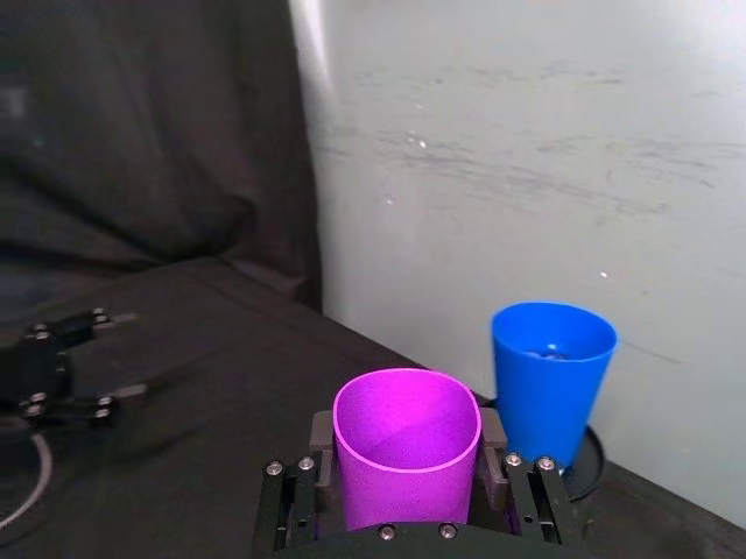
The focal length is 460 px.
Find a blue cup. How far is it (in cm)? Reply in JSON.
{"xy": [553, 346], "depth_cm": 27.3}
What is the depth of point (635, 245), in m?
0.558
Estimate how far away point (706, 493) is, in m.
0.598
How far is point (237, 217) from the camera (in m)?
0.778
